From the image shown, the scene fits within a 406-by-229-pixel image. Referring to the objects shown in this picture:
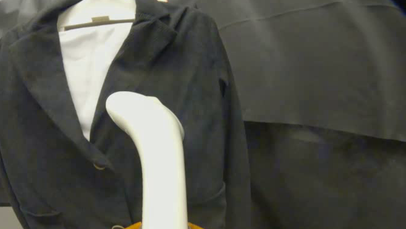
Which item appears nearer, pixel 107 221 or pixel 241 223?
pixel 107 221

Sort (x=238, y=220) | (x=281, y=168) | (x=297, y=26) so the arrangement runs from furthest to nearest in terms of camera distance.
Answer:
(x=281, y=168) → (x=297, y=26) → (x=238, y=220)

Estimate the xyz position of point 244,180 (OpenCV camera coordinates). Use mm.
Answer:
(76, 125, 316)

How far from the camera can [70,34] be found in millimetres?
218

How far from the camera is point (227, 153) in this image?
0.301 meters

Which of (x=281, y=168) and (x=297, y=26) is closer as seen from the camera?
(x=297, y=26)

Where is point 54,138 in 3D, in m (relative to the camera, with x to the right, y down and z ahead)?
(-0.185, 0.027, 0.194)

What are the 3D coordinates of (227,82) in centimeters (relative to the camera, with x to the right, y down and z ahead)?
(4.0, -5.9, 30.7)

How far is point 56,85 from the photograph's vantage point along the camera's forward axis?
7.59 inches

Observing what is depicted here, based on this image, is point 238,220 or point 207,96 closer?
point 207,96

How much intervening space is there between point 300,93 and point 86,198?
20.88 inches

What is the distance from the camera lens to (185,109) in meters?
0.259

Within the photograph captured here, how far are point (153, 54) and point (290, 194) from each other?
0.569 m

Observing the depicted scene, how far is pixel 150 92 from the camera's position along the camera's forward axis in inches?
9.54

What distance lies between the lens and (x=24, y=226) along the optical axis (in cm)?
18.3

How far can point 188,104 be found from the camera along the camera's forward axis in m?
0.261

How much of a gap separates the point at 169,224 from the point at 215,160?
0.584 ft

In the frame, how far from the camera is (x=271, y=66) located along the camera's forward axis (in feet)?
1.751

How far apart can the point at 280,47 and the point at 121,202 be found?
0.570 meters

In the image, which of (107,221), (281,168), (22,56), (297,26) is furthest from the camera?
(281,168)

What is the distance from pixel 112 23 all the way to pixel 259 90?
1.461 feet

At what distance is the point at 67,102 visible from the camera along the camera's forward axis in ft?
0.646

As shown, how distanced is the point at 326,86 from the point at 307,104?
7.8 cm
